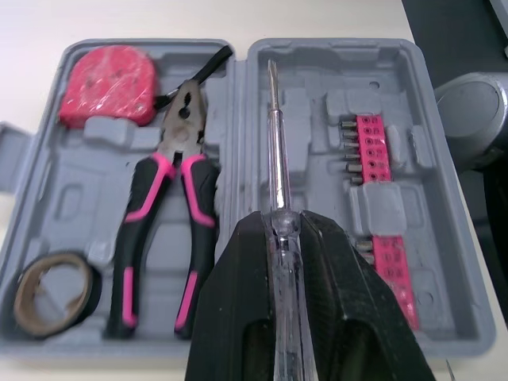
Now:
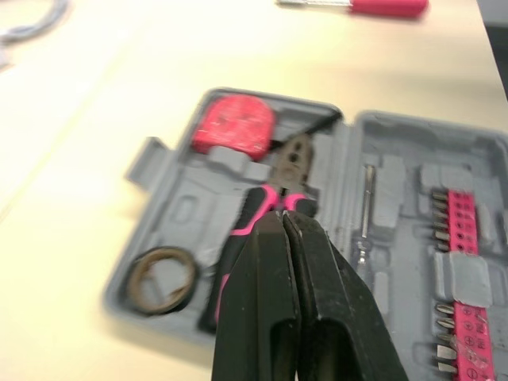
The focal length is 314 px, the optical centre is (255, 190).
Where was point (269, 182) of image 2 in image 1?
[160, 148]
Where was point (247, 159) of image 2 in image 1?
[131, 125]
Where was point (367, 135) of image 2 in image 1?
[263, 68]
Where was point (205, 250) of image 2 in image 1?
[100, 245]
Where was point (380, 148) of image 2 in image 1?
[280, 81]
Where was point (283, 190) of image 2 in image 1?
[178, 154]
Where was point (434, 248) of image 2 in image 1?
[349, 182]
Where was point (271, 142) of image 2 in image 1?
[156, 99]
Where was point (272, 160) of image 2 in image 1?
[161, 121]
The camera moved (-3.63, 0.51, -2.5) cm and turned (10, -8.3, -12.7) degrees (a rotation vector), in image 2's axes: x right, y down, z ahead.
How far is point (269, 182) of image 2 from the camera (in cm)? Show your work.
Match in image 1: (160, 148)
Lens distortion: small
With the camera's turn undone = (160, 148) rotated by (-10, 8.3, 12.7) degrees = (214, 189)
Disparity in x = 214 − 269 = -55 px
Pixels from centre = 214 − 255 = -41 px
Depth = (focal length × move right − pixels from centre × move ahead) ÷ disparity = (314 × (-3.63) − (-41) × (-2.5)) ÷ (-55) = (-1139.82 − 102.5) ÷ (-55) = -1242.32 ÷ (-55) = 22.6 cm
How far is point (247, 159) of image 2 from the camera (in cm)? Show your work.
Match in image 1: (131, 125)
Lens distortion: small
With the camera's turn undone = (131, 125) rotated by (-10, 8.3, 12.7) degrees = (193, 163)
Disparity in x = 193 − 247 = -54 px
Pixels from centre = 193 − 255 = -62 px
Depth = (focal length × move right − pixels from centre × move ahead) ÷ disparity = (314 × (-3.63) − (-62) × (-2.5)) ÷ (-54) = (-1139.82 − 155) ÷ (-54) = -1294.82 ÷ (-54) = 24.0 cm
